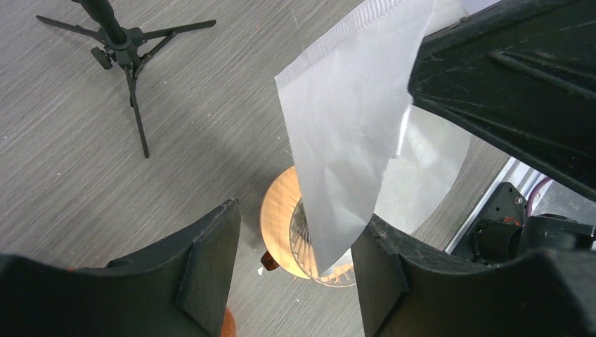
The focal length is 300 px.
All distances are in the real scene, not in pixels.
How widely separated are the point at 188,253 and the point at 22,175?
0.36 m

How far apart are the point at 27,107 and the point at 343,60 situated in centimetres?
38.1

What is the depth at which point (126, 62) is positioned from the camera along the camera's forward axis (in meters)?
0.29

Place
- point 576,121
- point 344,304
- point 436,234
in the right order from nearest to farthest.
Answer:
1. point 576,121
2. point 344,304
3. point 436,234

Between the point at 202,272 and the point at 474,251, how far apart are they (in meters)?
0.47

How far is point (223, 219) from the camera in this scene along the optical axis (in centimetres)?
11.6

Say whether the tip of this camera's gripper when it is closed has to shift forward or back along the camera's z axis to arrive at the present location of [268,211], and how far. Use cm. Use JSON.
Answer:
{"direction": "forward", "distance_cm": 14.4}

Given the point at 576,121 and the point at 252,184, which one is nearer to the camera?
the point at 576,121

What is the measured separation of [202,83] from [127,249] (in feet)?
0.70

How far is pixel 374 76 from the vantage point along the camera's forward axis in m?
0.10

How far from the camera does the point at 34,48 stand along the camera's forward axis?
0.33 metres

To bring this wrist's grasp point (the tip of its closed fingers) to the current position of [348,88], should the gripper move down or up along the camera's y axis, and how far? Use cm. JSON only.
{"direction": "up", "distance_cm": 4.8}

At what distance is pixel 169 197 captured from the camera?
0.36 m

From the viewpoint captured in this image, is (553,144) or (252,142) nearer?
(553,144)

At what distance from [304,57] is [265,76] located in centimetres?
28.6

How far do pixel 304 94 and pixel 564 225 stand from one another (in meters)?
0.38

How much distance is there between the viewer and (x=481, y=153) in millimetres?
481

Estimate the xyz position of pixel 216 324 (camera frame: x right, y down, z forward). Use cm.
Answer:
(-2.8, 5.4, 10.5)

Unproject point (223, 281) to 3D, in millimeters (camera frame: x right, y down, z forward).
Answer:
(-28, 42, 116)

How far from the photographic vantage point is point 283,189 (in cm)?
29.9

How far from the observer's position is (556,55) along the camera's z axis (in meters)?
0.08

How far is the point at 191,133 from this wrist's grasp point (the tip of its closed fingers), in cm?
26.3

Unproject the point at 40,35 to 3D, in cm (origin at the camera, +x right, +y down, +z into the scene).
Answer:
(-28.7, -15.1, 33.5)

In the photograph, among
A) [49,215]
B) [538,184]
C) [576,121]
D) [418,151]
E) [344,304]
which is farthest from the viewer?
[538,184]

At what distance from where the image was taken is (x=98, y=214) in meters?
0.34

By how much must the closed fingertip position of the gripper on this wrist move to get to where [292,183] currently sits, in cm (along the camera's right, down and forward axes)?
(-0.3, -0.5, 15.2)
